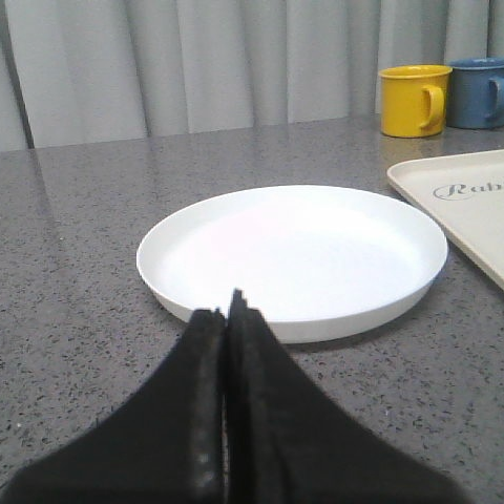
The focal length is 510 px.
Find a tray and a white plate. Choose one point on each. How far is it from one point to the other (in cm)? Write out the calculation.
Tray: at (497, 200), depth: about 39.2 cm
White plate: at (331, 261), depth: about 33.2 cm
Difference in the image plane: about 14.3 cm
Depth difference = 39.2 - 33.2 = 6.0 cm
Distance = sqrt(difference in the image plane^2 + depth difference^2) = sqrt(14.3^2 + 6.0^2) = 15.5 cm
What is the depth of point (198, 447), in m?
0.065
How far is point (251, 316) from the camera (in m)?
0.112
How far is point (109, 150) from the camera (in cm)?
66.5
